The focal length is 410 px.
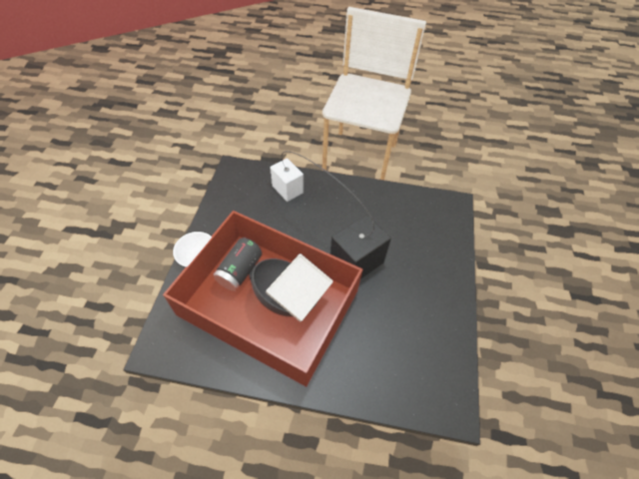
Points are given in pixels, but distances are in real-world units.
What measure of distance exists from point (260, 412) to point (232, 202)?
3.360ft

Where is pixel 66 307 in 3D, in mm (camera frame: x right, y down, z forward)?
(-1288, 348, 2099)

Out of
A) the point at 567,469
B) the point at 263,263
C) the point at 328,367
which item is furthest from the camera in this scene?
the point at 567,469

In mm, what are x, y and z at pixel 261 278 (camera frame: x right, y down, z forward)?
(-158, 107, 1116)

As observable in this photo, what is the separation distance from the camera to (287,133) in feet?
9.458

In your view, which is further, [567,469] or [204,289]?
[567,469]

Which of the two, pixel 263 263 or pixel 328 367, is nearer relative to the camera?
pixel 328 367

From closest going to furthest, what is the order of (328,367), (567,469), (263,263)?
(328,367) < (263,263) < (567,469)

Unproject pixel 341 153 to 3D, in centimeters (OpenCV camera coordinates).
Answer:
(15.2, -58.3, 278.3)

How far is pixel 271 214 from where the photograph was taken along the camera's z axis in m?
1.311

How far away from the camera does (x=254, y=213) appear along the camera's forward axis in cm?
131.1

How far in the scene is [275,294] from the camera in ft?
3.340

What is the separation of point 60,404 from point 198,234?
125.6cm

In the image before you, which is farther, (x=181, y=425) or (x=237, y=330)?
(x=181, y=425)

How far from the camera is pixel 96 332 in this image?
2.028 m

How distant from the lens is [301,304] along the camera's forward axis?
102.8cm

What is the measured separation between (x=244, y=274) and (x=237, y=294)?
0.073 meters

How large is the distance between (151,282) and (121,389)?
55.1 centimetres

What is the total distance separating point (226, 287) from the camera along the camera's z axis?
1133 mm

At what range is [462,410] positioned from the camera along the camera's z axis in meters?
0.987

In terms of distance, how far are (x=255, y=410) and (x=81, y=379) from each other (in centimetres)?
82.0

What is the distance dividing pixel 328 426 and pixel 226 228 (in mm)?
1118

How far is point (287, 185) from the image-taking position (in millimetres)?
1277
